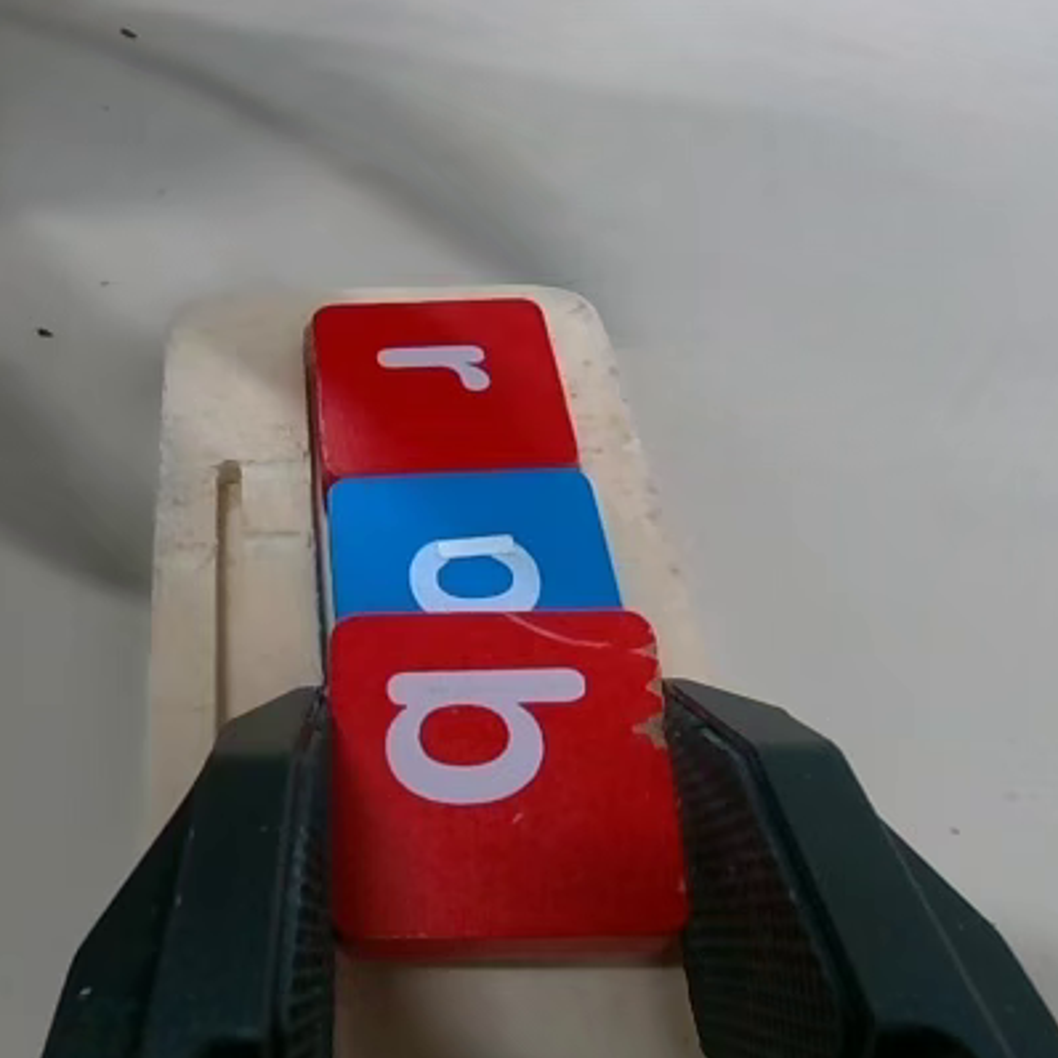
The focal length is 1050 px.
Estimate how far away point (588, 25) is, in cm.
19.8
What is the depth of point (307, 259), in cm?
15.7
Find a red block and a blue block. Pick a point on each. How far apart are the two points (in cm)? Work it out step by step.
Red block: at (503, 822), depth ≈ 8.6 cm
Blue block: at (509, 538), depth ≈ 11.5 cm
Gap in the image plane ≈ 2.6 cm
Depth gap = 11.5 - 8.6 = 2.9 cm
Total distance = √(gap in the image plane² + depth gap²) = √(2.6² + 2.9²) = 3.9 cm
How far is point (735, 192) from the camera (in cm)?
16.8
